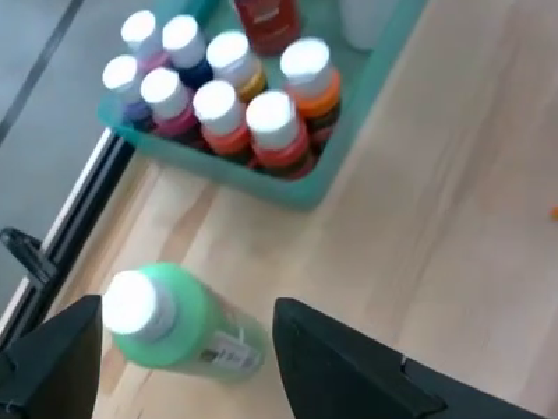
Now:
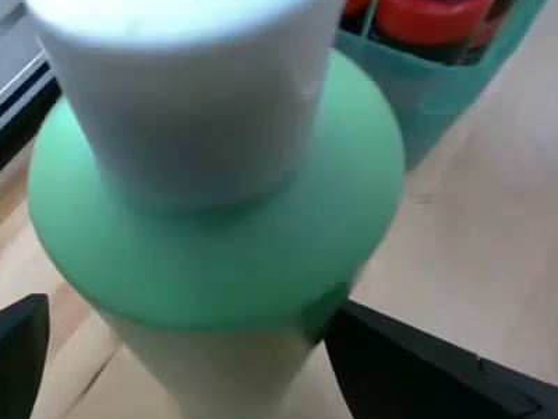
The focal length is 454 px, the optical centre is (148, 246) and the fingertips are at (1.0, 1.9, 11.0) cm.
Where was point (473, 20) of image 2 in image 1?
[299, 153]
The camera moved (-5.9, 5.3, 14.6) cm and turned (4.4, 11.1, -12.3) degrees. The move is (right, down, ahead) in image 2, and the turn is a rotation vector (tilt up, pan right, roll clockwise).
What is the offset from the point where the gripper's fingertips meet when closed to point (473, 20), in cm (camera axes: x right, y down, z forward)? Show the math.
Same point in image 1: (299, 153)
Lens distortion: small
Corrected for the turn = (299, 153) rotated by (-4.4, -11.1, 12.3) degrees = (217, 215)
Disparity in x = 217 - 473 = -256 px
Pixels from centre = 217 - 148 = 69 px
Depth = (focal length * move right - pixels from centre * move ahead) / disparity = (454 * (-5.9) - 69 * 14.6) / (-256) = (-2678.6 - 1007.4) / (-256) = -3686 / (-256) = 14.4 cm
Right of the camera ~ 10.5 cm
Down from the camera ~ -7.3 cm
Offset = (right, down, depth) - fingertips = (10.5, -7.3, 14.4) - (1.0, 1.9, 11.0) = (9.5, -9.2, 3.4) cm
Between the fingers? no
